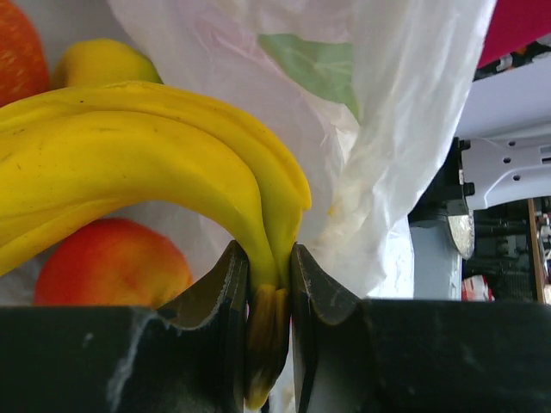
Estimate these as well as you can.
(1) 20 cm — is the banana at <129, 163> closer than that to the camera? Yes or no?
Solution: yes
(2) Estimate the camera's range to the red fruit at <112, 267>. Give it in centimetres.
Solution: approx. 13.9 cm
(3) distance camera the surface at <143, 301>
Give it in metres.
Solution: approx. 0.140 m
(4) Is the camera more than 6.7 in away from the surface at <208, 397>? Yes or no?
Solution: no
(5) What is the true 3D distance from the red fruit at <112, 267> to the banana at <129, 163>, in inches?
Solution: approx. 1.9 in
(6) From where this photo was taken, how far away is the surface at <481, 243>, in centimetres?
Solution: approx. 376.5 cm
